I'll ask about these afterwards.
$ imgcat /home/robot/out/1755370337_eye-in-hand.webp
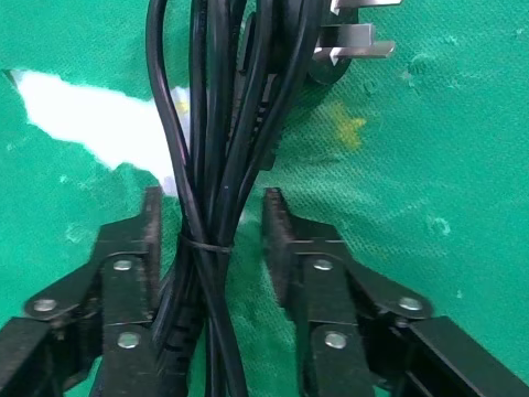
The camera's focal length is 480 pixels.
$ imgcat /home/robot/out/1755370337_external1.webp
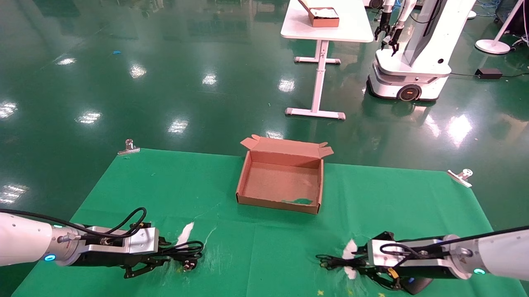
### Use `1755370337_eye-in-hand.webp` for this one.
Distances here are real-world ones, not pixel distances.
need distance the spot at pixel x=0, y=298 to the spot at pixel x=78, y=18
That's roughly 11.6 centimeters.

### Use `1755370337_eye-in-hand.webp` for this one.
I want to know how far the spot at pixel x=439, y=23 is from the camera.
The camera is 15.8 centimeters from the spot at pixel x=439, y=23.

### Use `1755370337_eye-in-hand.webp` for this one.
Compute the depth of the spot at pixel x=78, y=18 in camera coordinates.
16.3 centimeters.

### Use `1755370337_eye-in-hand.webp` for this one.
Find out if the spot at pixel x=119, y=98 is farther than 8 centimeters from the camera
Yes.

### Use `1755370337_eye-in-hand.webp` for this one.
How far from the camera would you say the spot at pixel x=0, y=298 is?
About 18.2 centimeters.

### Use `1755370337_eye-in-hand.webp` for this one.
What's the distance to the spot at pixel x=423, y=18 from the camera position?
I'd say 15.8 centimeters.

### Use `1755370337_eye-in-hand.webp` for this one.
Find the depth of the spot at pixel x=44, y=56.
Estimated at 16.6 centimeters.

